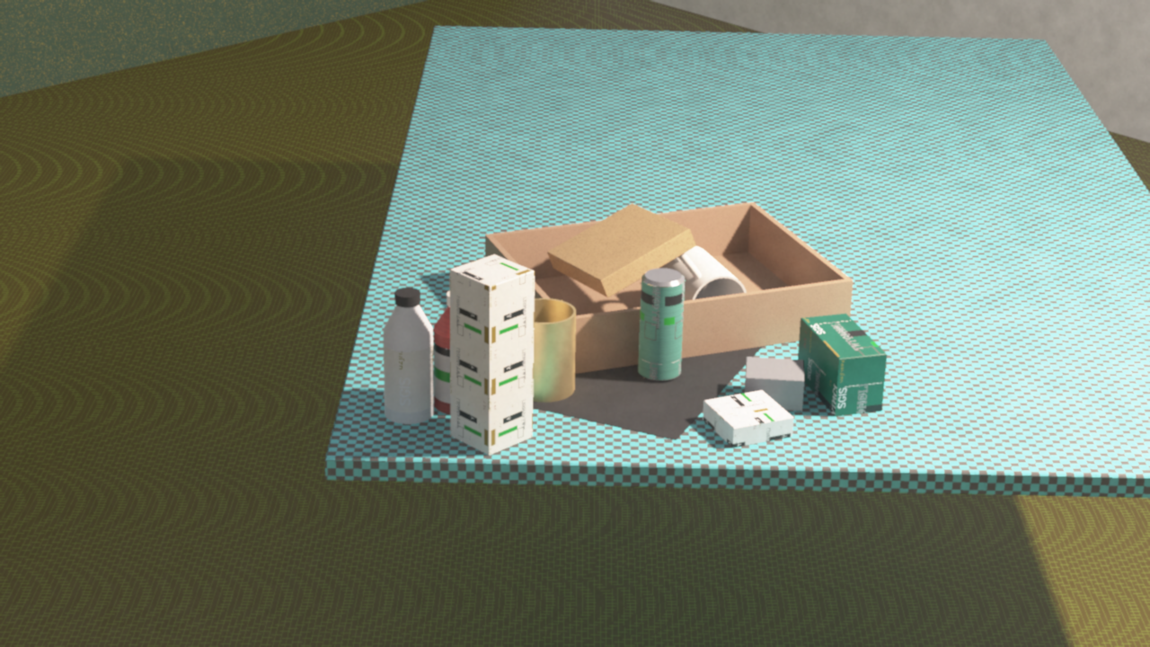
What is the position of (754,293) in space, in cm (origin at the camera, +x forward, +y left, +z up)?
(266.7, -22.8, 3.8)

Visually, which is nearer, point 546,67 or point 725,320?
point 725,320

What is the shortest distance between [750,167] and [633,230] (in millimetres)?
627

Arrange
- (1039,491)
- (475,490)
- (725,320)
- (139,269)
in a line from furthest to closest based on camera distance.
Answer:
1. (139,269)
2. (475,490)
3. (725,320)
4. (1039,491)

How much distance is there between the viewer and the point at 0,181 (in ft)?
16.692

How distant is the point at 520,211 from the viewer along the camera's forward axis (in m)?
3.125

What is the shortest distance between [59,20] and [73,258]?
4.304 ft

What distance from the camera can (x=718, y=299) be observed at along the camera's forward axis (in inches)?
104.26

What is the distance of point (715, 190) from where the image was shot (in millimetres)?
3226

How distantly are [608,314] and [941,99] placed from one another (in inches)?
50.30

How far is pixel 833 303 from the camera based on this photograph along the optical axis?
2.714m

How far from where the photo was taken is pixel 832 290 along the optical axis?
2.706 m

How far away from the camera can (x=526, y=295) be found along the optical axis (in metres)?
2.372

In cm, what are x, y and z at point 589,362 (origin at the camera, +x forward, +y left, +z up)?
(261.6, -1.8, -4.9)

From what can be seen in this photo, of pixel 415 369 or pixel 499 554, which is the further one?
pixel 499 554

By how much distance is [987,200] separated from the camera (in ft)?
10.520

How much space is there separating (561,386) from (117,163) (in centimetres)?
295.1
